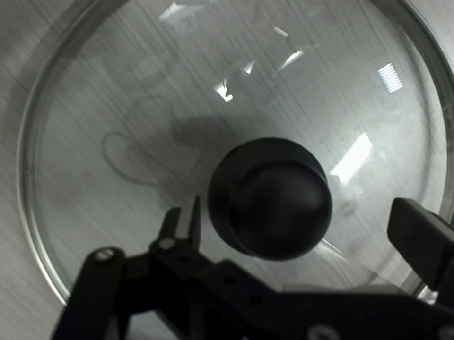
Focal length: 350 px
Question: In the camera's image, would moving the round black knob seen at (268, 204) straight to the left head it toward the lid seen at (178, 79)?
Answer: yes

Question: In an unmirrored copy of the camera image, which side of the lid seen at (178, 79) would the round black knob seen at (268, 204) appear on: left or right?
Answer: right

